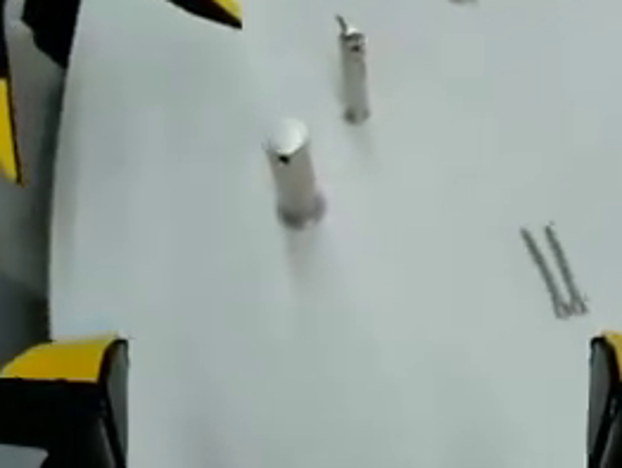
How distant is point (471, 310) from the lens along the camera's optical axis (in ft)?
0.777

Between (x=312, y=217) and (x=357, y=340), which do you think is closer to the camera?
(x=357, y=340)

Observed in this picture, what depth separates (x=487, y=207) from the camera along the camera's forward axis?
26.1cm

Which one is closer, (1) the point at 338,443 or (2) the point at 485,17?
(1) the point at 338,443

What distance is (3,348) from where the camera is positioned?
0.264 m

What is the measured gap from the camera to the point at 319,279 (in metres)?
0.254

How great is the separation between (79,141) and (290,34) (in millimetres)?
170

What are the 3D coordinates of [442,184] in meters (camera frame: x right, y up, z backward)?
(0.073, 0.026, -0.271)

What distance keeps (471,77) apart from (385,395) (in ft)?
0.678

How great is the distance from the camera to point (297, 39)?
1.110ft

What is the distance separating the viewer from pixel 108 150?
0.310m

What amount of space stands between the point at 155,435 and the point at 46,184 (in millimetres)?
194

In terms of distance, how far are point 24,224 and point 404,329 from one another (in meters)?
0.246

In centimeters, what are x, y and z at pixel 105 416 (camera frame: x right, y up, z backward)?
(-4.1, -3.9, -9.2)

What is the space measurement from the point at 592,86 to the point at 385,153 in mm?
153

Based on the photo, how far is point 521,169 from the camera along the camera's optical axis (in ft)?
0.882

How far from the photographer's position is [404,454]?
0.689ft

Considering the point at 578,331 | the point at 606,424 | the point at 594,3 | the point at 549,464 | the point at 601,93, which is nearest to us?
the point at 606,424

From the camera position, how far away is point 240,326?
0.811 ft

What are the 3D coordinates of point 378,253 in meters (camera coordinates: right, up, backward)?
(0.034, -0.010, -0.258)

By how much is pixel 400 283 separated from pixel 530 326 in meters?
0.069

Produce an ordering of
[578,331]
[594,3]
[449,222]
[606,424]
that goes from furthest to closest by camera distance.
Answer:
1. [594,3]
2. [449,222]
3. [578,331]
4. [606,424]

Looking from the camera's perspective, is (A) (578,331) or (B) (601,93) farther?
(B) (601,93)
